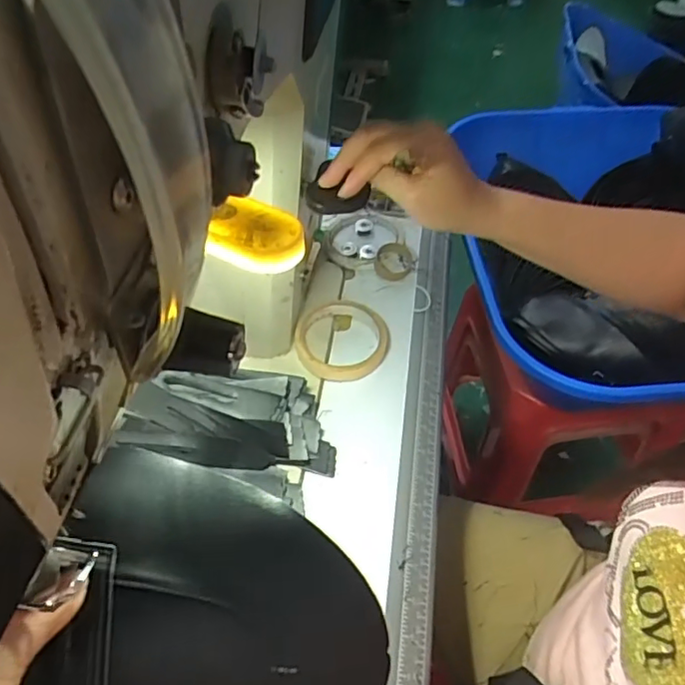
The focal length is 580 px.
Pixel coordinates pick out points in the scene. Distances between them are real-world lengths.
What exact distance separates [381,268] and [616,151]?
1.883 ft

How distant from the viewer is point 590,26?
1.706 metres

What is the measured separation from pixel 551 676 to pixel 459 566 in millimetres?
155

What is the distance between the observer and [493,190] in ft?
1.346

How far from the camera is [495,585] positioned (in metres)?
0.545

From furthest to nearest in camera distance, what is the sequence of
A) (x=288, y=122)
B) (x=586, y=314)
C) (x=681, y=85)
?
(x=681, y=85)
(x=586, y=314)
(x=288, y=122)

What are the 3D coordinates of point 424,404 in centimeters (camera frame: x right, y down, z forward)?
(7.6, 5.8, 53.3)

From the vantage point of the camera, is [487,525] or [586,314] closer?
[487,525]

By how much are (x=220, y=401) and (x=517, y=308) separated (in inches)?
15.84

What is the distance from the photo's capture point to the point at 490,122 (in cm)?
92.5

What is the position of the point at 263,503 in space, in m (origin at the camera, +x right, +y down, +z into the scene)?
(-0.038, 0.078, 0.278)

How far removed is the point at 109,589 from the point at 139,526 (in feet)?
0.094

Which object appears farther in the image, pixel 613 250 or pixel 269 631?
pixel 613 250

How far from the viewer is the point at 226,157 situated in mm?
150

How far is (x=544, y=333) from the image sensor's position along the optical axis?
0.692 metres

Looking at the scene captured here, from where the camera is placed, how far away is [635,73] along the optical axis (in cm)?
161.2

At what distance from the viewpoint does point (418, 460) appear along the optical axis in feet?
1.635

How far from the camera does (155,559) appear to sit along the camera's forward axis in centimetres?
26.2

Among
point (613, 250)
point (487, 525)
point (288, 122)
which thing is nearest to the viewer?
point (288, 122)

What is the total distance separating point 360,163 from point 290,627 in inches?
11.13

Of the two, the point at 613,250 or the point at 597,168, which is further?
the point at 597,168

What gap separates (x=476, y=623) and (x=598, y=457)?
821mm

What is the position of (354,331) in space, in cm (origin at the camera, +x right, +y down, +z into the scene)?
(1.3, -1.2, 58.0)
